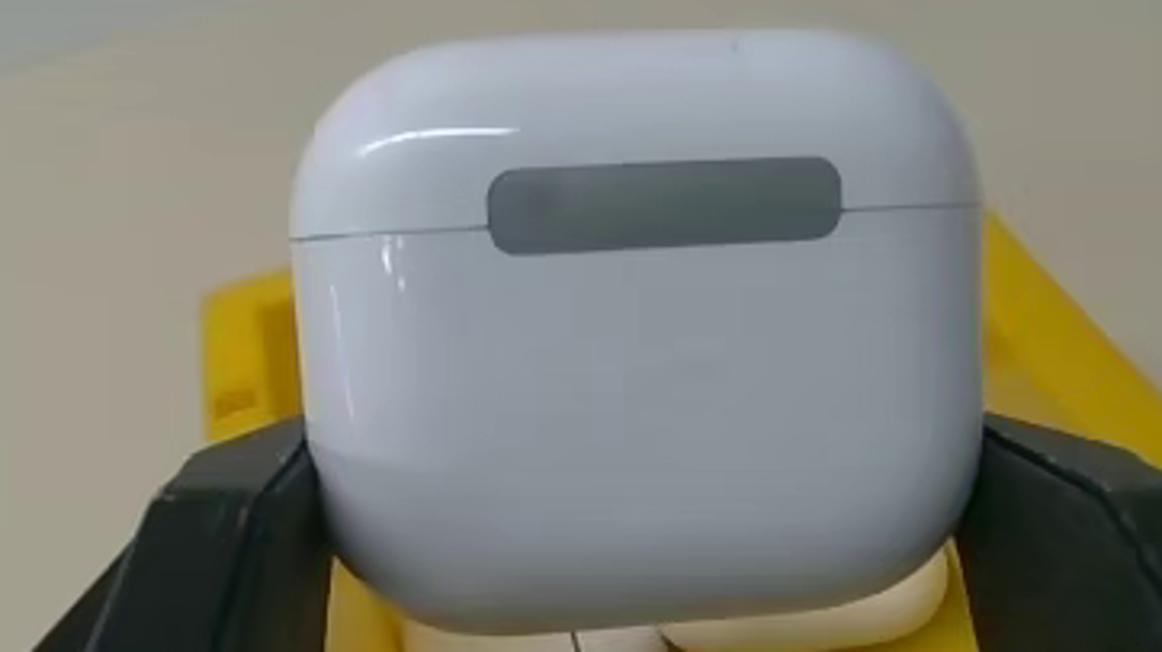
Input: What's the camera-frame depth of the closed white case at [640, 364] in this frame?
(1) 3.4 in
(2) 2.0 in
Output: (1) 3.4 in
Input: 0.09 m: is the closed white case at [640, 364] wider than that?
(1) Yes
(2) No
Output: (2) No
